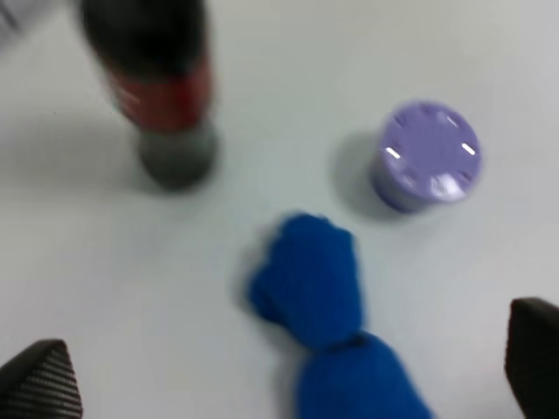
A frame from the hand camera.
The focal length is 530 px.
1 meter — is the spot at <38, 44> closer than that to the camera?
yes
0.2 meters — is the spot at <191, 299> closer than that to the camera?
no
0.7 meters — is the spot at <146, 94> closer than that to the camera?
yes
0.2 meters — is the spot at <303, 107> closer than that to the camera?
no
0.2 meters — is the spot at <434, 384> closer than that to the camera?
no
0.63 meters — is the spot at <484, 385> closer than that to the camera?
yes
